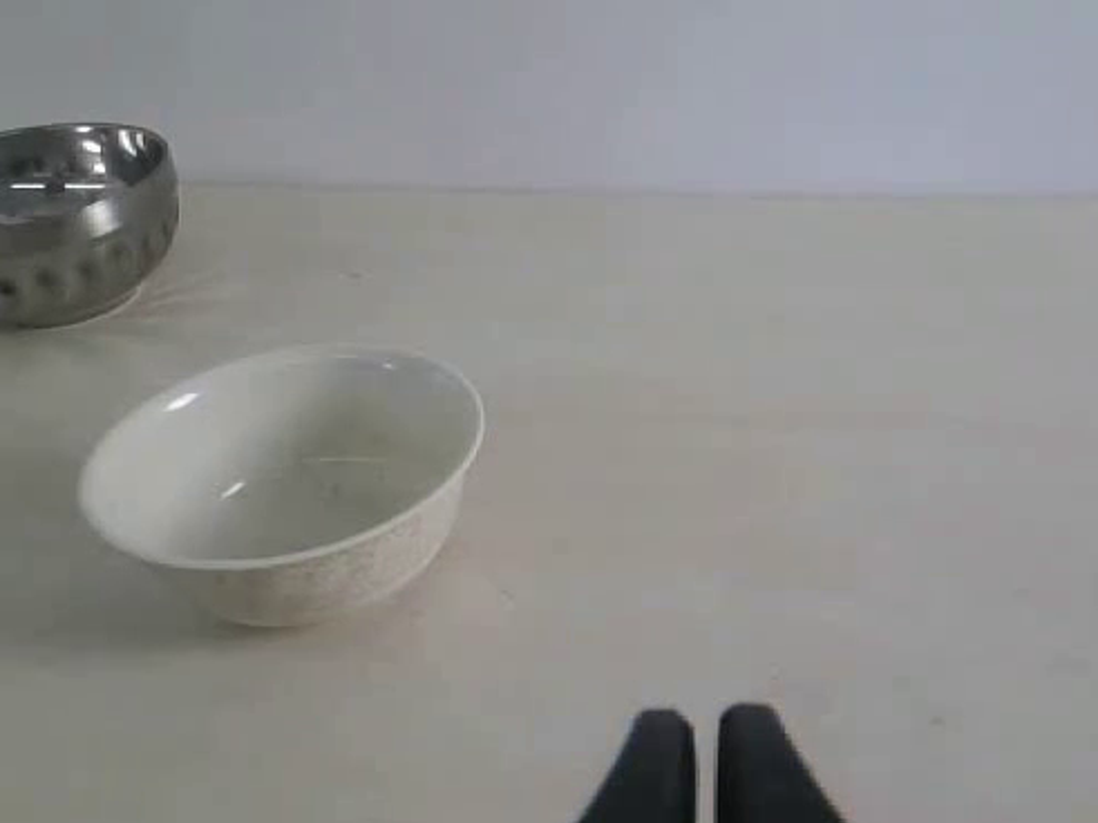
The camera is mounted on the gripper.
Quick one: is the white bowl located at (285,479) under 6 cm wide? no
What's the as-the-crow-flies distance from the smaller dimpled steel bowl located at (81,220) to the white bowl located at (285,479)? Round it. 19 cm
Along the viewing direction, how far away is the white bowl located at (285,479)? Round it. 43 cm
